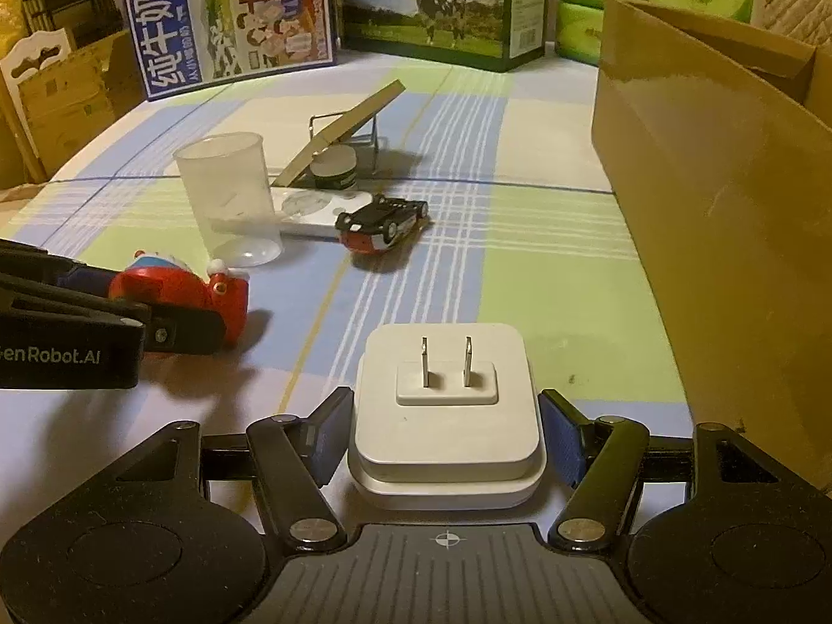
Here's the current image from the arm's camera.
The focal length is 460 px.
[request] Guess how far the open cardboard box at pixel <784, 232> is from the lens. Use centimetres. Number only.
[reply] 10
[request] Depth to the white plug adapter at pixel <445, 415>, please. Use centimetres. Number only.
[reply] 12
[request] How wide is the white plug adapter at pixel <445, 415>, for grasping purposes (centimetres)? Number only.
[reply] 5
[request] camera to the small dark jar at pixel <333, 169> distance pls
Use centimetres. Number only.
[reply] 28
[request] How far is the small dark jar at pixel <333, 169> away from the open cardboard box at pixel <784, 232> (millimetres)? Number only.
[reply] 251
